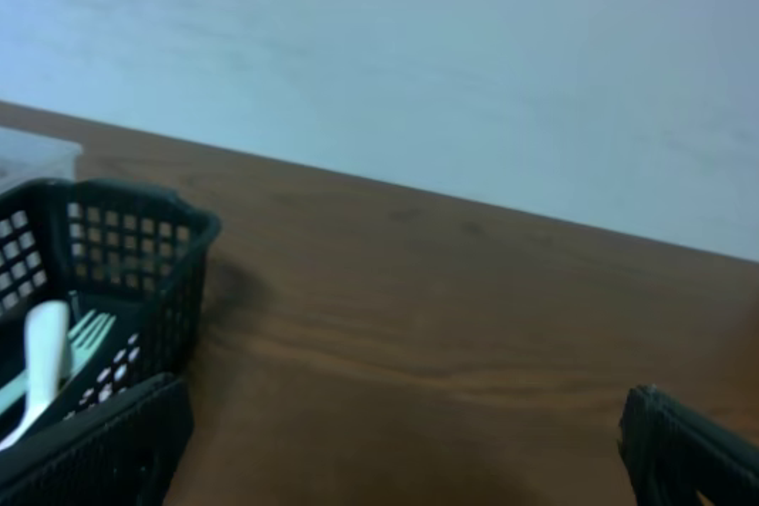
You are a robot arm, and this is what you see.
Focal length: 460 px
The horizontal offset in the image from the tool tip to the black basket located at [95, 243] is 21.1 cm left.
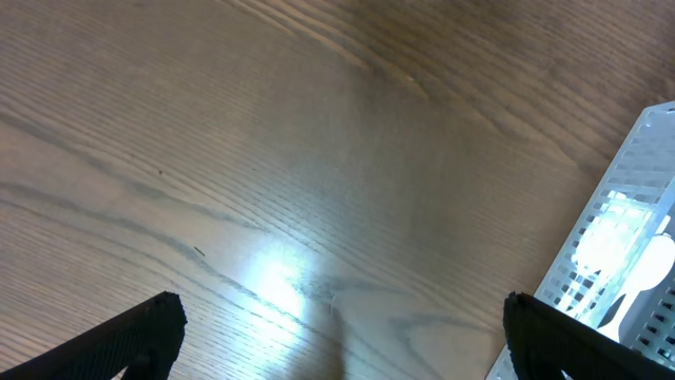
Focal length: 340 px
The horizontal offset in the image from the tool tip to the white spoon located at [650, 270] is 29.7 cm right.
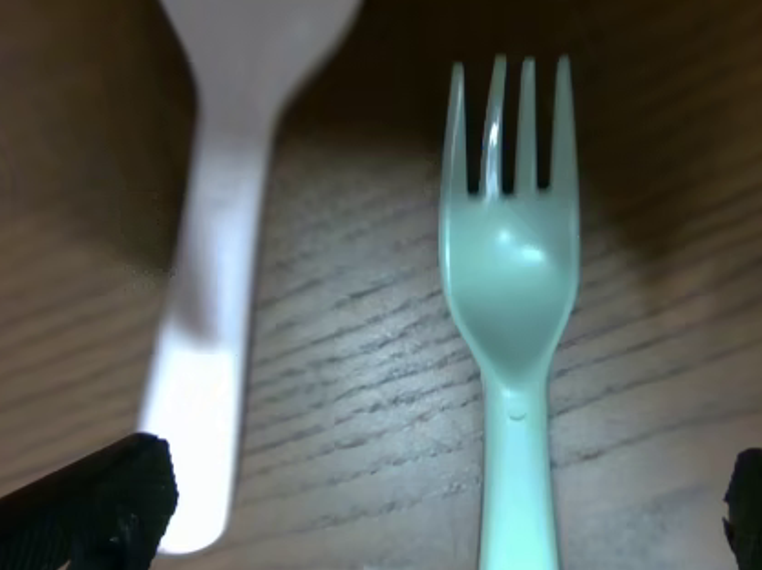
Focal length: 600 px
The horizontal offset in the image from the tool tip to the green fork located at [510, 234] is 1.2 cm right.
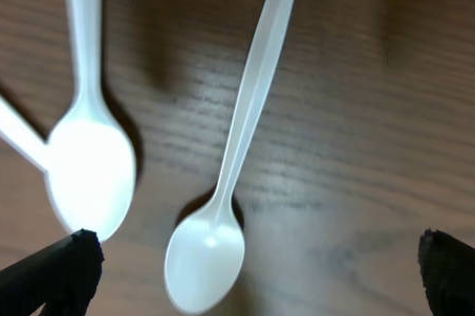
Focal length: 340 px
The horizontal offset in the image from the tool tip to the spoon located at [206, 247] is 2.3 cm left.
